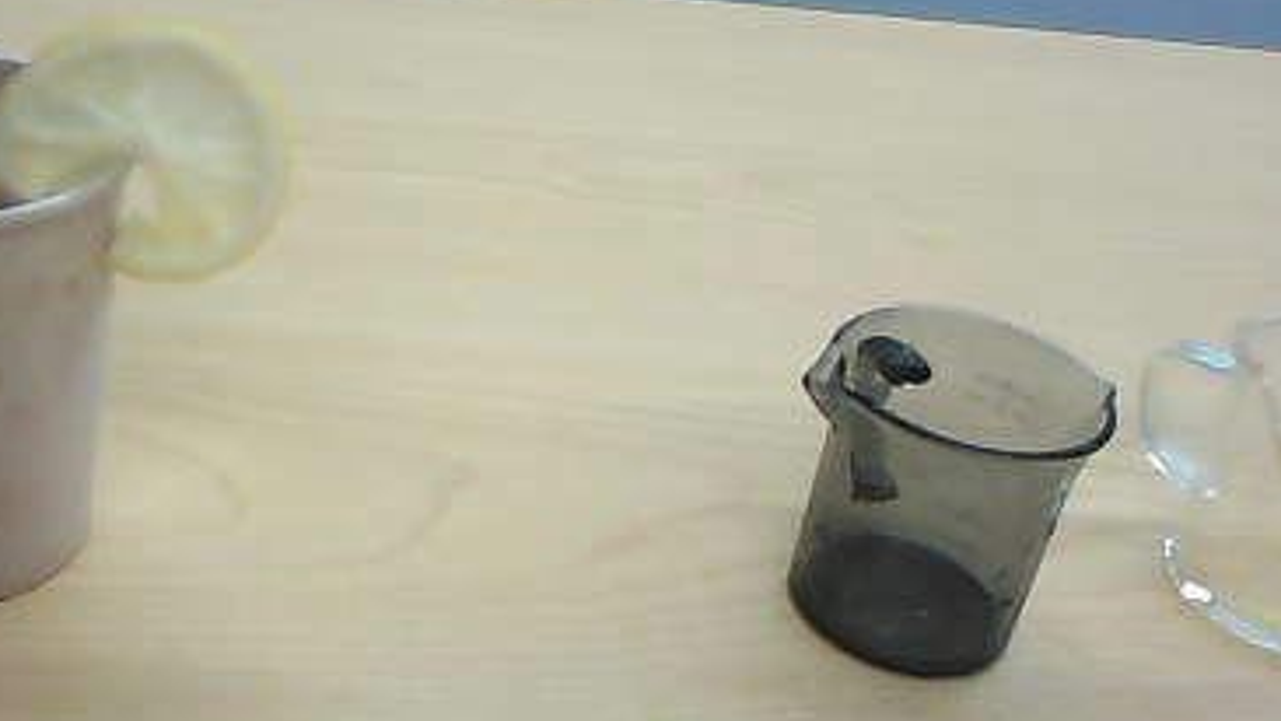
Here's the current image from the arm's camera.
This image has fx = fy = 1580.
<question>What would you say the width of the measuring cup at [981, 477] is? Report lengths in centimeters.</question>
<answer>4.9 centimeters.</answer>
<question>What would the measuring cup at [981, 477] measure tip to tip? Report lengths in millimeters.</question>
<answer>81 millimeters.</answer>
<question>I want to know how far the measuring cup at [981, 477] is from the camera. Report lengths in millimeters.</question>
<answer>310 millimeters.</answer>
